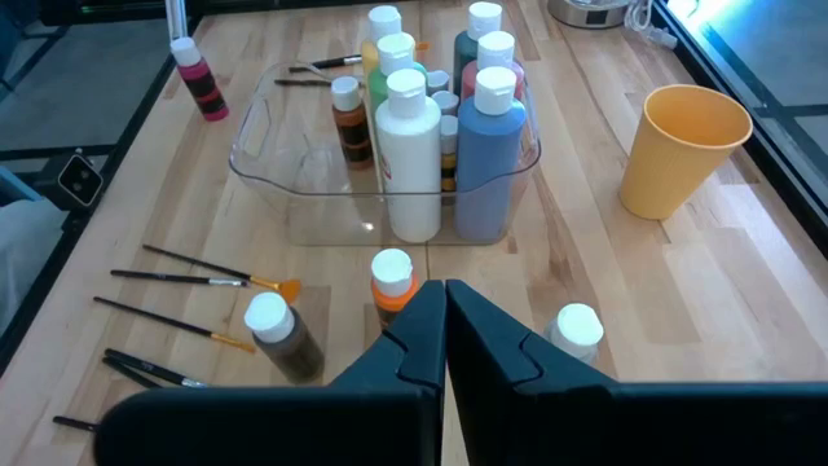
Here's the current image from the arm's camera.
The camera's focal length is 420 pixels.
1. the white cap at (268, 316) broader than 0.53 in
yes
2. Not the pixel distance, the real one: how far is the white-capped small paint bottle at (573, 332) from the white cap at (268, 316)? No need to be exact.
around 7 in
